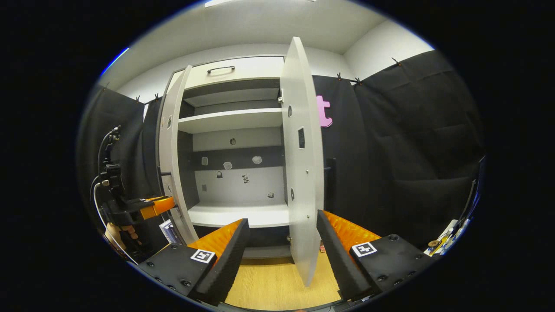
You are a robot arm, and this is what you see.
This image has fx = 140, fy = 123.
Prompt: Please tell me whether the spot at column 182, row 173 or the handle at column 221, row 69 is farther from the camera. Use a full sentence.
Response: Of the spot at column 182, row 173 and the handle at column 221, row 69, the one with the larger depth is the spot at column 182, row 173.

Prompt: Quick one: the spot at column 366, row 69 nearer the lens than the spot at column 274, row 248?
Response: no

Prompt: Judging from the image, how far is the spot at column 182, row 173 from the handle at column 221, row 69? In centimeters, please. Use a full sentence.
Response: The vector from the spot at column 182, row 173 to the handle at column 221, row 69 has a length of 40.6 cm.

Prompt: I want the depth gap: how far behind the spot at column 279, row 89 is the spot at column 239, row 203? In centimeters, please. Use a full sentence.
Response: The spot at column 239, row 203 sits deeper in the scene than the spot at column 279, row 89, by 11.4 cm.

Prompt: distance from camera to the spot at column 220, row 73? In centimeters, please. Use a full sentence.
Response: The camera sees the spot at column 220, row 73 at a depth of 28.9 cm.

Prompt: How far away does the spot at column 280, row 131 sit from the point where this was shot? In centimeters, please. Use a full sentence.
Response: The camera's distance to the spot at column 280, row 131 comes out to 54.2 cm.

